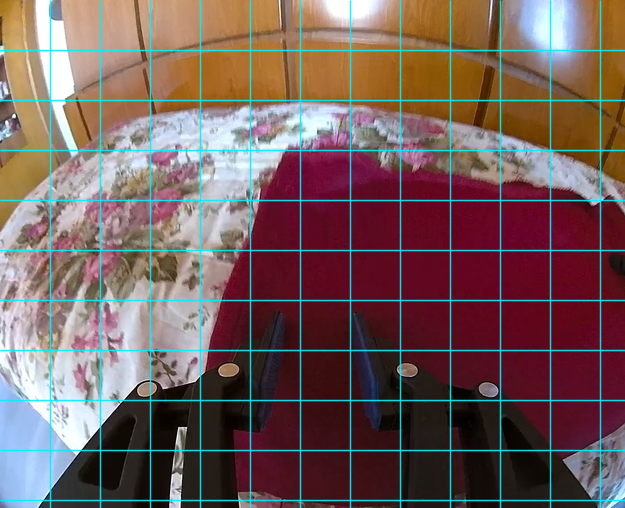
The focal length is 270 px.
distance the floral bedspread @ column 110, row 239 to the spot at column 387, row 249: 25.5 centimeters
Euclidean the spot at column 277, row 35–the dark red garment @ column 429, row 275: 51.9 centimeters
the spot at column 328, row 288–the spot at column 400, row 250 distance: 5.2 centimeters
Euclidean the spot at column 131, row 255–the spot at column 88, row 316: 6.7 centimeters
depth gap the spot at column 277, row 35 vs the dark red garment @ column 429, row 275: 24.9 centimeters
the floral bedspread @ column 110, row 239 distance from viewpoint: 22.0 centimeters
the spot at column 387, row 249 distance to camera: 16.4 centimeters
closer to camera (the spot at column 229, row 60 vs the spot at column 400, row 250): The spot at column 400, row 250
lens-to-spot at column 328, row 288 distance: 14.9 centimeters
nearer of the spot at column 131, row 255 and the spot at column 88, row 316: The spot at column 88, row 316
